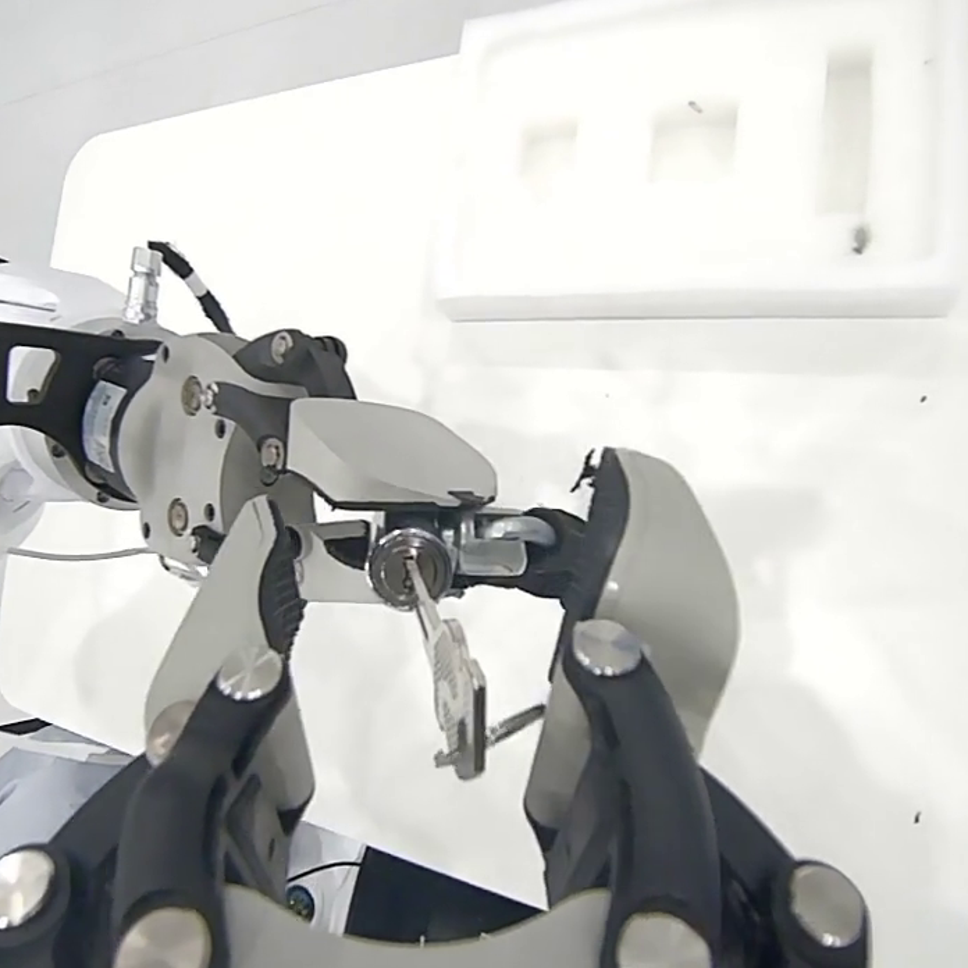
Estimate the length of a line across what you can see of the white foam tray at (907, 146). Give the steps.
True size ≈ 29.5 cm
Opposite edges: (465, 133), (960, 129)
Apparent size = √((960 - 465)² + (133 - 129)²) = 495 px
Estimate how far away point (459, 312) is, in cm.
47.2
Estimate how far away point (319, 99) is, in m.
0.56
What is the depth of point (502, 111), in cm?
44.7
